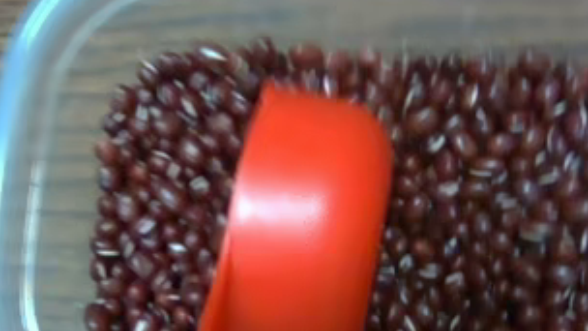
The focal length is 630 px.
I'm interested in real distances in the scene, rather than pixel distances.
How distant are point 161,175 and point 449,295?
2.88 inches

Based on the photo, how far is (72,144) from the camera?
0.196 metres

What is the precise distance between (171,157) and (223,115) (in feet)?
0.053

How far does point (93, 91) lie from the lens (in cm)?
20.0

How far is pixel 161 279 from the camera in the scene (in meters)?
0.141

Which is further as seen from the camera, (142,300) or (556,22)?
(556,22)

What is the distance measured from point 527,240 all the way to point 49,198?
5.38 inches

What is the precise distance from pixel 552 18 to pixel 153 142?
128 mm

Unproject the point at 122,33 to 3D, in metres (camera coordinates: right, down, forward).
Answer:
(-0.056, -0.043, 0.205)

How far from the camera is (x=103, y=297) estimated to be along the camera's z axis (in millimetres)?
144

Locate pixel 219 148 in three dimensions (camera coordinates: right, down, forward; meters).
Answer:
(-0.018, -0.004, 0.149)

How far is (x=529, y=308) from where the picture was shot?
149 mm

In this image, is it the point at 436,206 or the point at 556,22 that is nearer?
the point at 436,206

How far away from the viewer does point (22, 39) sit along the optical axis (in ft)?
0.411

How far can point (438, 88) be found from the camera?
0.164 m

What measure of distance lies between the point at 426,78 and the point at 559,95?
30 millimetres

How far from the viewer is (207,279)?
0.142 m

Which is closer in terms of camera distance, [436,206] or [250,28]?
[436,206]

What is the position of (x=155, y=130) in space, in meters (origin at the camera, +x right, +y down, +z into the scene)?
(-0.034, -0.008, 0.152)

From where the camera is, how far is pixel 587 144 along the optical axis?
15.6 cm

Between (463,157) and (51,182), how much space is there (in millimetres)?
122
